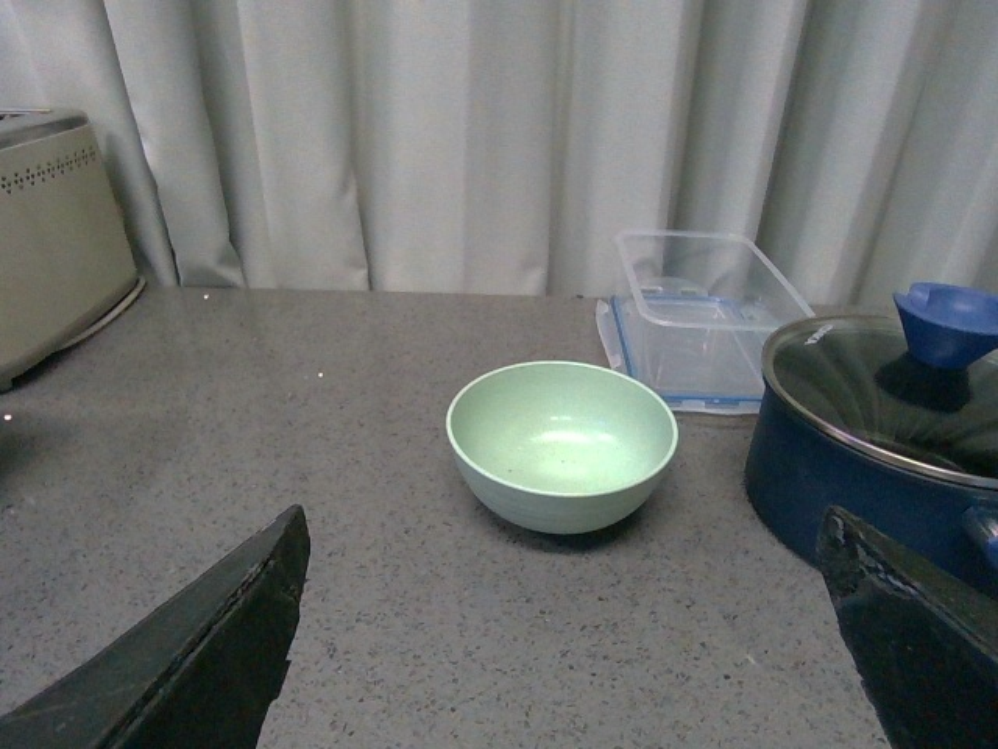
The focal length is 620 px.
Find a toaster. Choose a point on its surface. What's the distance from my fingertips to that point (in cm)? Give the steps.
Where the fingertips would meet: pixel (548, 522), depth ≈ 10.0 cm
Toaster: pixel (67, 266), depth ≈ 57.4 cm
Ahead = object depth − fingertip depth = 57.4 − 10.0 = 47.4 cm
Right of the fingertips ≈ -41.1 cm
Down from the fingertips ≈ -13.1 cm
Straight-line distance = √(ahead² + right² + down²) = √(47.4² + (-41.1)² + (-13.1)²) = 64.1 cm
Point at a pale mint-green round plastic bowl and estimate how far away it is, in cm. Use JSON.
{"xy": [563, 445], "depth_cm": 43.3}
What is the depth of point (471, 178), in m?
0.622
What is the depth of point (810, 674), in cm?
29.7
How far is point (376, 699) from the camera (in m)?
0.283
